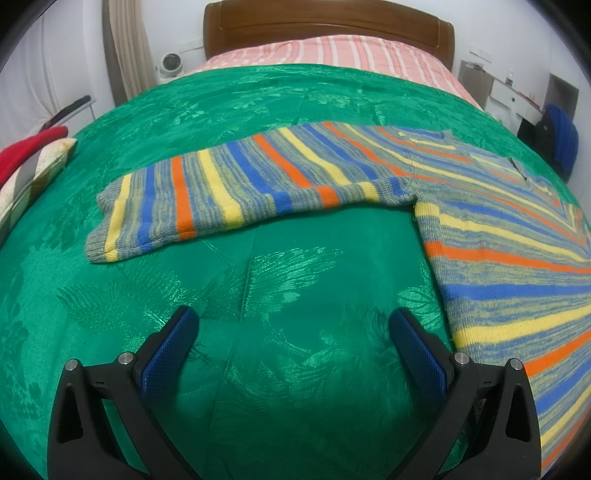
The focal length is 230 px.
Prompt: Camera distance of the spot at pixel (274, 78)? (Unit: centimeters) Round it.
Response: The spot at pixel (274, 78) sits about 42 centimeters away.

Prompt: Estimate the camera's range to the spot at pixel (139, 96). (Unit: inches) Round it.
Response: The depth is 20 inches.

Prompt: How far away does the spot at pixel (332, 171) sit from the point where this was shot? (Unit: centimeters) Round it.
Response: Around 16 centimeters.

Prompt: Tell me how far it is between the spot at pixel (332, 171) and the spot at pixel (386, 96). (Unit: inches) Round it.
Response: Estimated: 16 inches.

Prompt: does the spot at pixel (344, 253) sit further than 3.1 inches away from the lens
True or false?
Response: true

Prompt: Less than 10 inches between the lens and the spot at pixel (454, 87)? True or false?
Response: false

